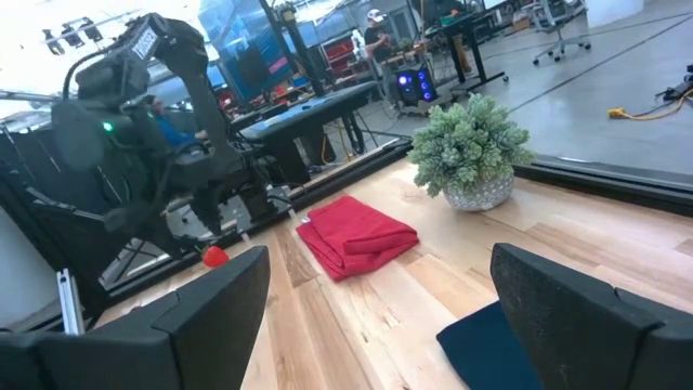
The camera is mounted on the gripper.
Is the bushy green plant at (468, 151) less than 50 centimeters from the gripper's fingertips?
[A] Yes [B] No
A
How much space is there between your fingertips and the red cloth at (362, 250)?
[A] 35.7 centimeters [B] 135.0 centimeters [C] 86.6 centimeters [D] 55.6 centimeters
A
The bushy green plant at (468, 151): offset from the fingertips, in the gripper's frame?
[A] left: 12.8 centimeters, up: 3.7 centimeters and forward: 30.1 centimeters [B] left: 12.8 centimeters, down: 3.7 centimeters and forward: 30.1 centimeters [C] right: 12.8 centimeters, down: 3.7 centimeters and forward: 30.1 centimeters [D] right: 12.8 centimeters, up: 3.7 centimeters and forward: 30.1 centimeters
C
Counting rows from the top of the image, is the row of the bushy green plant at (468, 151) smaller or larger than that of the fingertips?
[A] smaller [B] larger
A
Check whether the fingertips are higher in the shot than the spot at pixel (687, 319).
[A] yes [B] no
A
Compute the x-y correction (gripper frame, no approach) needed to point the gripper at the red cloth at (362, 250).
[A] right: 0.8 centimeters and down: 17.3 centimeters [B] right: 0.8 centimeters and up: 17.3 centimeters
A
